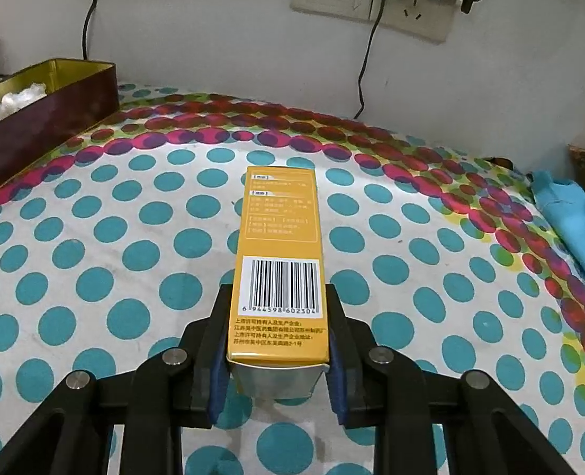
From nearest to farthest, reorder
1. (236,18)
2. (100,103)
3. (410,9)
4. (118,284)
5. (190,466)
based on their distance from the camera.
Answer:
(190,466)
(118,284)
(410,9)
(100,103)
(236,18)

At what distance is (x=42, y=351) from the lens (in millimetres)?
125

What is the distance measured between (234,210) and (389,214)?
11.5 cm

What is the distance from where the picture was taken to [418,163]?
0.303 meters

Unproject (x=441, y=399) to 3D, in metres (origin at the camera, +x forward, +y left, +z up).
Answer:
(0.068, -0.037, -0.041)

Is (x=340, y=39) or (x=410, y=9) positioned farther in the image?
(x=340, y=39)

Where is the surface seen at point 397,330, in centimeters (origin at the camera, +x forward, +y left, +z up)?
(16.9, -5.8, -5.2)

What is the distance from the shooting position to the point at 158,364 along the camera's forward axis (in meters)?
0.075

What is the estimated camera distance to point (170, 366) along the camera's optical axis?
7.5 centimetres

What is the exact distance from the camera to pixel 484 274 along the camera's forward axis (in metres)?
0.206

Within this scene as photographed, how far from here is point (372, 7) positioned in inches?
10.34

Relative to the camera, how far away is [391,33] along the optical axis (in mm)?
280

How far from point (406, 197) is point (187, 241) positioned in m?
0.176

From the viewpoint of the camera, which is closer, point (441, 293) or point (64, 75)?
point (441, 293)

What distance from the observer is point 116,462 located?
0.099m

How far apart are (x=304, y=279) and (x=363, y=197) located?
6.43 inches

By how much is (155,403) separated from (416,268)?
0.594ft

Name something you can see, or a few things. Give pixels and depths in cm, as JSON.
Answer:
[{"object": "barcode", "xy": [278, 270], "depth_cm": 10.4}, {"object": "desk", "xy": [14, 275], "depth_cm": 14.9}]
